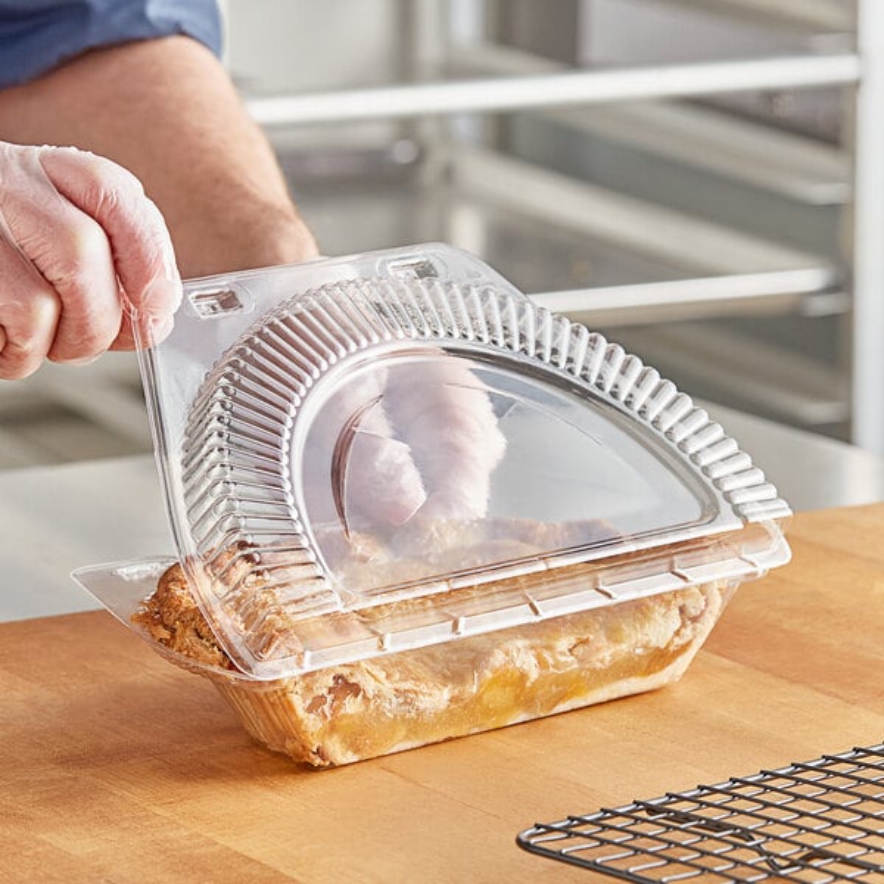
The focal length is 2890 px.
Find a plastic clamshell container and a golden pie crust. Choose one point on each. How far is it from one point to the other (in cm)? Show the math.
Plastic clamshell container: pixel (430, 504), depth ≈ 99.2 cm
Golden pie crust: pixel (447, 671), depth ≈ 100.2 cm
Difference in the image plane ≈ 5.8 cm
Depth difference = 100.2 − 99.2 = 1.0 cm
Total distance = √(difference in the image plane² + depth difference²) = √(5.8² + 1.0²) = 5.9 cm
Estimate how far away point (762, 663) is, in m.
1.092
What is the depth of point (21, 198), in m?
0.965
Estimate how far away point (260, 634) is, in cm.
95.3
